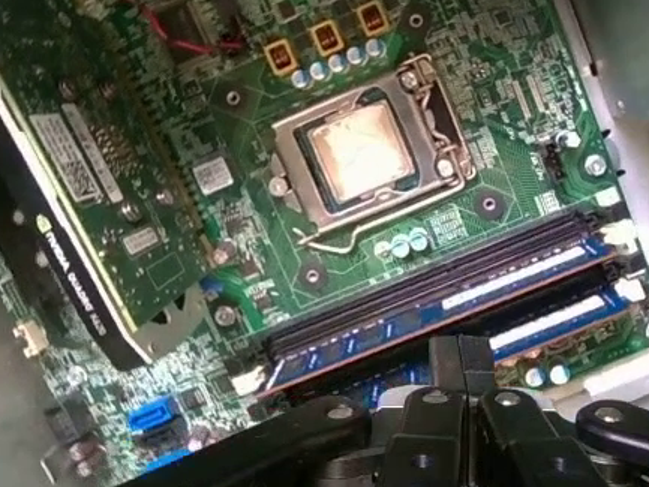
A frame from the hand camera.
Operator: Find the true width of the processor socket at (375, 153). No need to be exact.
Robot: Around 0.05 m, I'd say.
